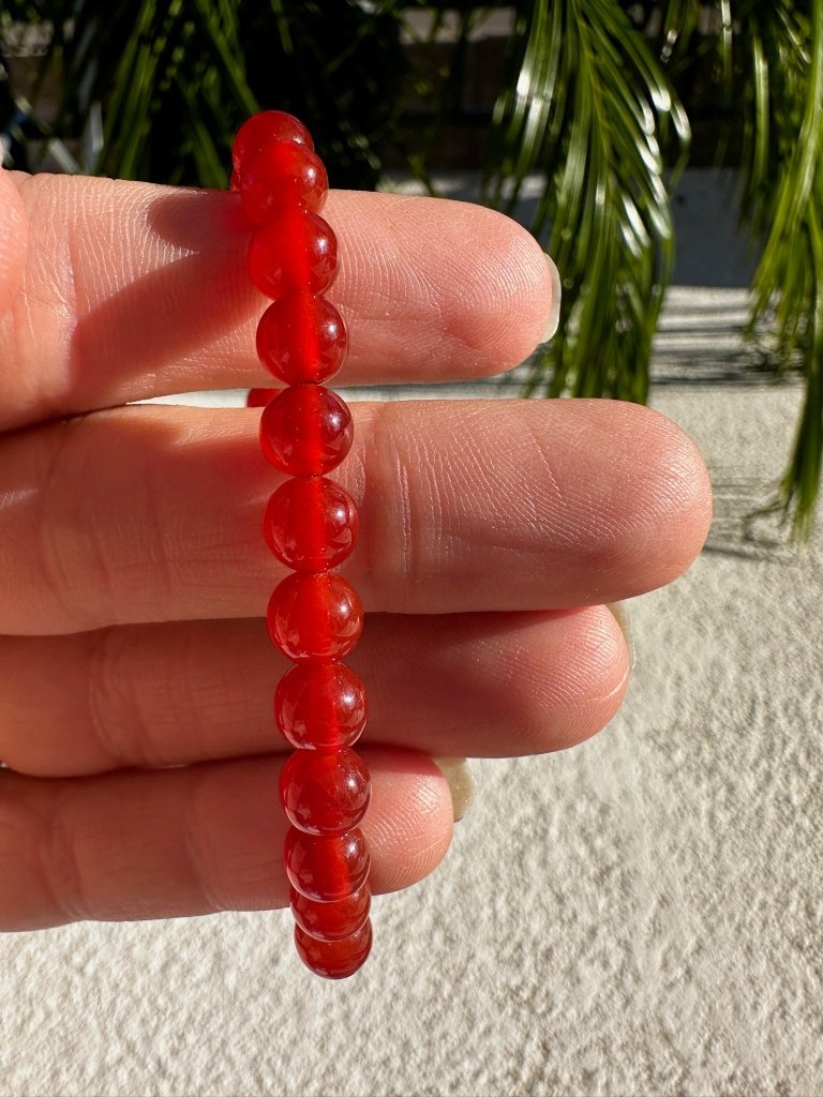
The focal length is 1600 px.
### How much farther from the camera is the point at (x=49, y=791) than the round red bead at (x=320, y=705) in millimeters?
26

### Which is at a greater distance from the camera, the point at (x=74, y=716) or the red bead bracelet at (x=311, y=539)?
point at (x=74, y=716)

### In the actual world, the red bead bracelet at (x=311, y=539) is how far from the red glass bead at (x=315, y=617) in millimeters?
7

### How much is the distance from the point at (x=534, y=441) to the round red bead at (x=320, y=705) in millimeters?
30

